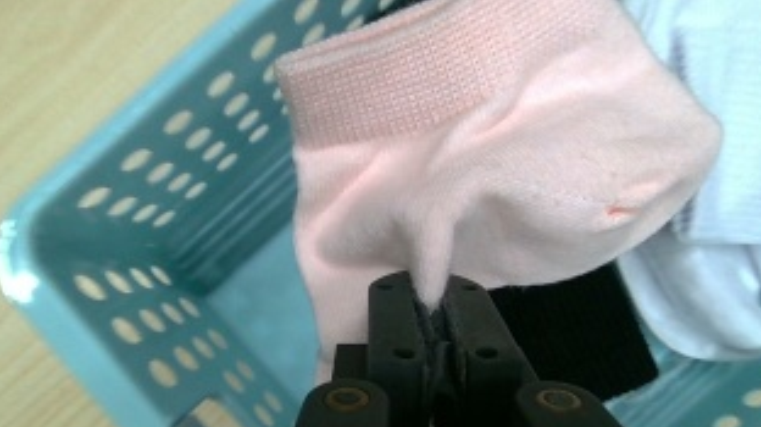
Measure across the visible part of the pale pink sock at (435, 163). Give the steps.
Real span ≈ 9.2 cm
Endpoints: (297, 221), (664, 68)
Span in pixels = √((664 − 297)² + (221 − 68)²) = 398 px
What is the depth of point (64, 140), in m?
0.207
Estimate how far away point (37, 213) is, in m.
0.128
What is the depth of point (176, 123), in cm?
14.1
